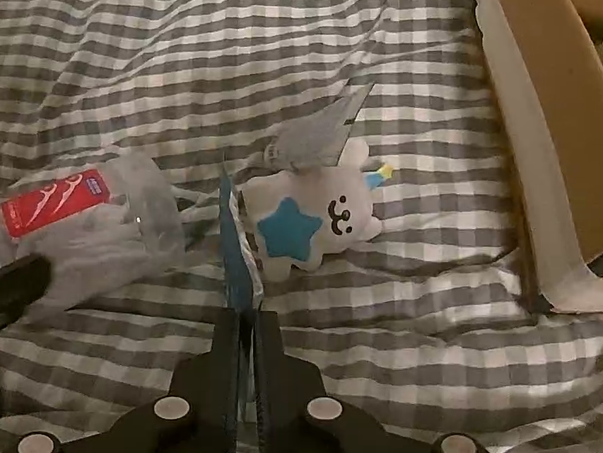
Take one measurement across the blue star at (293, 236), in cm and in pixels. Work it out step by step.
Real size ≈ 2.5 cm
Endpoints: (266, 216), (310, 248)
Apparent size = √((310 - 266)² + (248 - 216)²) = 54 px
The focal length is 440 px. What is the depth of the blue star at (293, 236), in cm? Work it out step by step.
Distance from the camera = focal length × real size / apparent size = 440 × 2.5 / 54 = 20.4 cm
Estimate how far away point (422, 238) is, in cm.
20.2
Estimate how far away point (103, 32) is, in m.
0.295
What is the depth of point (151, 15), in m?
0.305
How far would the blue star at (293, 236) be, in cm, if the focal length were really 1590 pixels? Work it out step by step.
Distance from the camera = focal length × real size / apparent size = 1590 × 2.5 / 54 = 73.6 cm
